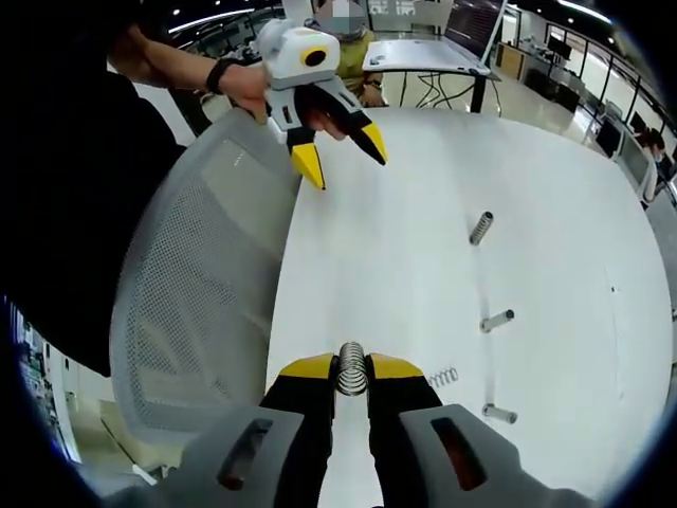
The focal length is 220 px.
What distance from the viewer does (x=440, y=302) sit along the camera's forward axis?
241 mm

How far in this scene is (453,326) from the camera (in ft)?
0.74

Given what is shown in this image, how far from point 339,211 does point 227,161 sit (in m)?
0.19

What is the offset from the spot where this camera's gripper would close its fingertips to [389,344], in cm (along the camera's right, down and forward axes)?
(4.1, 3.1, 10.4)

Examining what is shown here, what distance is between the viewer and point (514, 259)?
9.72 inches

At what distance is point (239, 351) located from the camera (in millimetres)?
297

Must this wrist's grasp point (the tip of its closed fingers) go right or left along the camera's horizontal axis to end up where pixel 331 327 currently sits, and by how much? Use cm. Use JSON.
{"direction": "left", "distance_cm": 2.3}

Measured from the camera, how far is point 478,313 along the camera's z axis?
22.7 cm

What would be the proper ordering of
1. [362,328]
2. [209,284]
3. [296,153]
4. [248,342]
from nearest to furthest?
[296,153], [362,328], [209,284], [248,342]

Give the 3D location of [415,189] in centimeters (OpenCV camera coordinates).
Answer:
(10.2, -10.5, 32.0)

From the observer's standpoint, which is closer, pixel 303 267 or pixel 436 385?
pixel 436 385

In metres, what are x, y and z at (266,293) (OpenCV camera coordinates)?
(-0.139, 0.059, 0.360)

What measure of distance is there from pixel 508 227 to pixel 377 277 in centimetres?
21.6

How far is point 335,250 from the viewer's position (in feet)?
0.96

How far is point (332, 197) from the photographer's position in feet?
1.10

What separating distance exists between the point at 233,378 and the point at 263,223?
257 millimetres

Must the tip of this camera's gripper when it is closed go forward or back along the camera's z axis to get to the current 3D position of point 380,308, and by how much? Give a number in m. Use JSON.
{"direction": "forward", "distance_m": 0.123}

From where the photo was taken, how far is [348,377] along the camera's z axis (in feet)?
0.34

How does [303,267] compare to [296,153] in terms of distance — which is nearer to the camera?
[296,153]

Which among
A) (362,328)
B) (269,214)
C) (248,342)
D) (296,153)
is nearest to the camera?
(296,153)

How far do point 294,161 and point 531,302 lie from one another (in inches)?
12.91

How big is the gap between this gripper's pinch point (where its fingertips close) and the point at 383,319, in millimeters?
123

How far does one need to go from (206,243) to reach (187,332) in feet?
0.41

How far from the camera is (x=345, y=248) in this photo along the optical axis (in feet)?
0.95

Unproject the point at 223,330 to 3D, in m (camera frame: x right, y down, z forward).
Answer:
(-0.182, 0.105, 0.281)

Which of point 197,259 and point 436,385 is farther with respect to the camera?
point 197,259

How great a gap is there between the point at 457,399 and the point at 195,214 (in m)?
0.39
